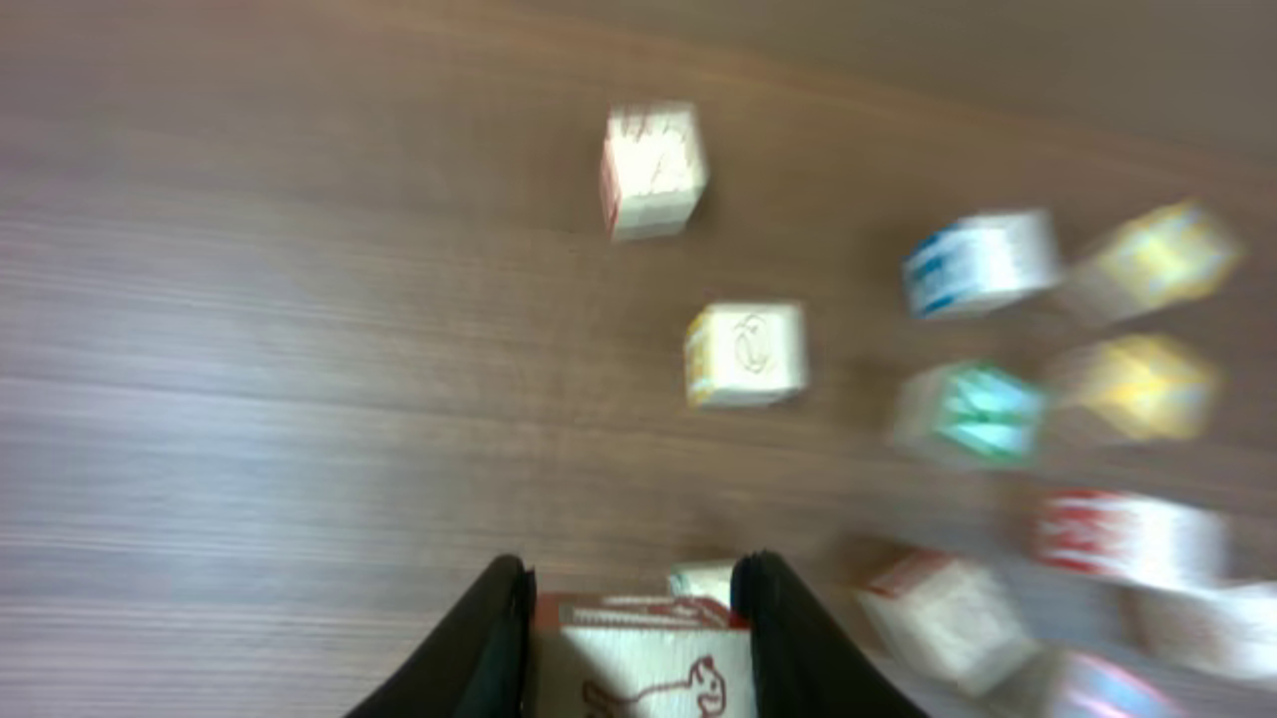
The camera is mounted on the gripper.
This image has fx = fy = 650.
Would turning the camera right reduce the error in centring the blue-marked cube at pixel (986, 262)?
Yes
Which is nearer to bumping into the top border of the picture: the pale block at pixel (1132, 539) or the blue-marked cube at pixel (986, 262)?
The blue-marked cube
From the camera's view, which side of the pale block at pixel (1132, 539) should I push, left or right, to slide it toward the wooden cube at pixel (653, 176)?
Right
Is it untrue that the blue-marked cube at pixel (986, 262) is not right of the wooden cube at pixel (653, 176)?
Yes
